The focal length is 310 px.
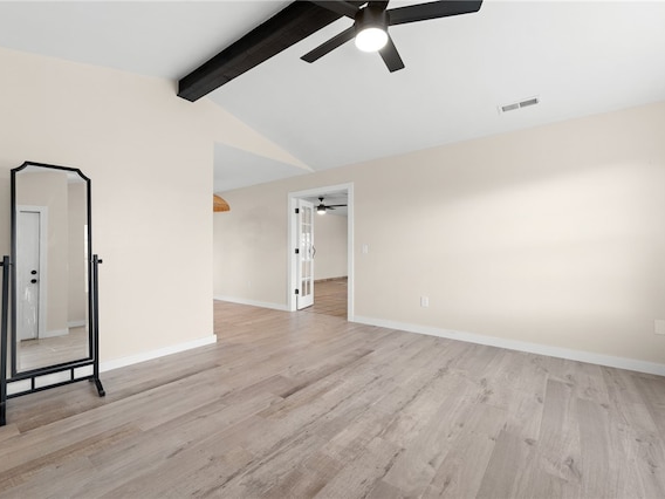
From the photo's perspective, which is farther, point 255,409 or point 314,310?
point 314,310

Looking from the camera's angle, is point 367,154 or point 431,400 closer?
point 431,400

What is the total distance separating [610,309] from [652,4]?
8.25 feet

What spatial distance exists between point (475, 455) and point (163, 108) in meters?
4.01

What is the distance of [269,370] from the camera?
2.86 meters

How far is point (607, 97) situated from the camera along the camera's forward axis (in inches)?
116

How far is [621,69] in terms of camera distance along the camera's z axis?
264cm

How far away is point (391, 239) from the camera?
14.7ft

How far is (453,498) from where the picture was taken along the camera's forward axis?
4.68 ft

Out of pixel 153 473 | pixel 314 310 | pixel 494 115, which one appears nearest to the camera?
pixel 153 473

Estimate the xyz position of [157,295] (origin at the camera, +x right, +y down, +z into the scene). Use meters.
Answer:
(-1.85, 0.49, 3.21)

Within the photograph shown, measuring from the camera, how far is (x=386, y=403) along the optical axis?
2296mm

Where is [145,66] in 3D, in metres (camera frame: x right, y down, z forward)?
(-1.81, -1.77, 2.94)

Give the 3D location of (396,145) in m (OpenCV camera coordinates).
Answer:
(0.86, -1.41, 4.19)

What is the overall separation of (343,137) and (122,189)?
2668 mm

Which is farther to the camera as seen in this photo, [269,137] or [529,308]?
[269,137]

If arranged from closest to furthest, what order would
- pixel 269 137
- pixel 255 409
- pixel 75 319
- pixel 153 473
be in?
1. pixel 153 473
2. pixel 255 409
3. pixel 75 319
4. pixel 269 137

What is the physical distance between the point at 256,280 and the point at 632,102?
18.8 feet

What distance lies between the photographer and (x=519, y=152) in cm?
353

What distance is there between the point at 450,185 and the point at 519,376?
2301 millimetres

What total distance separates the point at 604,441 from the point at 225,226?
6.47 metres

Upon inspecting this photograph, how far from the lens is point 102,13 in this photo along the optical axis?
2.23 metres

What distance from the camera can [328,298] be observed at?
23.3 ft
